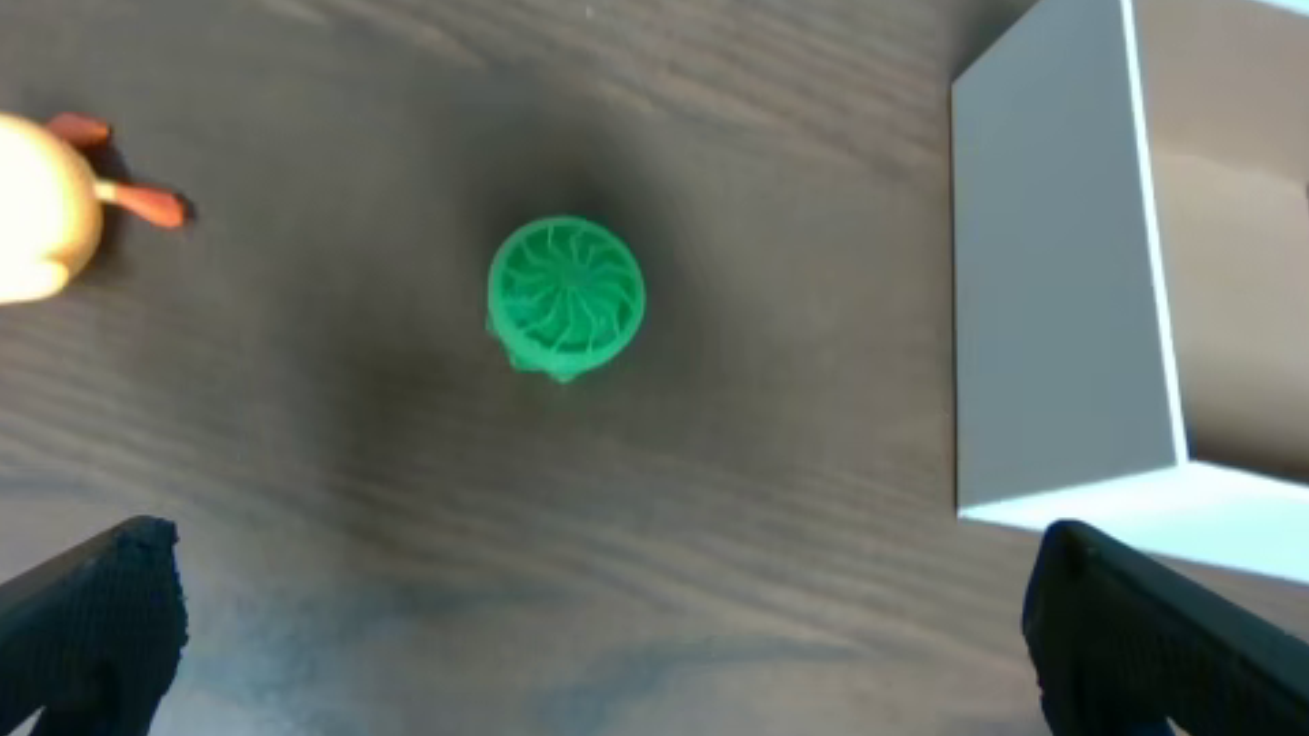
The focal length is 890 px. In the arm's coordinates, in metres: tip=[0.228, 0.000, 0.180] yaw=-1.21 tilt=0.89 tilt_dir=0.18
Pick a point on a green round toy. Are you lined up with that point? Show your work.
Green round toy: at (565, 271)
Where the gripper would land if lowered vertically: (448, 611)
Offset right in the picture ~ 0.028 m
Offset up in the picture ~ 0.104 m
Picture right, in the arm's axes = (cos(yaw), sin(yaw)) = (cos(-1.21), sin(-1.21)) = (0.353, -0.936)
Picture up, in the arm's axes = (-sin(yaw), cos(yaw)) = (0.936, 0.353)
Move = offset right * picture right + offset up * picture up = 0.028 * (0.353, -0.936) + 0.104 * (0.936, 0.353) = (0.107, 0.011) m
Goal = tip + move = (0.228, 0.000) + (0.107, 0.011) = (0.335, 0.011) m
Length of the move = sqrt(0.107**2 + 0.011**2) = 0.108 m
Lined up (within 0.02 m)? 0.108 >= 0.02, so no
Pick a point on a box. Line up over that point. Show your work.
Box: at (1206, 126)
Where the gripper would land if lowered vertically: (448, 611)
Offset right in the picture ~ 0.304 m
Offset up in the picture ~ 0.197 m
Picture right, in the arm's axes = (cos(yaw), sin(yaw)) = (cos(-1.21), sin(-1.21)) = (0.353, -0.936)
Picture up, in the arm's axes = (-sin(yaw), cos(yaw)) = (0.936, 0.353)
Move = offset right * picture right + offset up * picture up = 0.304 * (0.353, -0.936) + 0.197 * (0.936, 0.353) = (0.292, -0.215) m
Goal = tip + move = (0.228, 0.000) + (0.292, -0.215) = (0.520, -0.215) m
Length of the move = sqrt(0.292**2 + (-0.215)**2) = 0.363 m
Already lined up (within 0.02 m)? 0.363 >= 0.02, so no
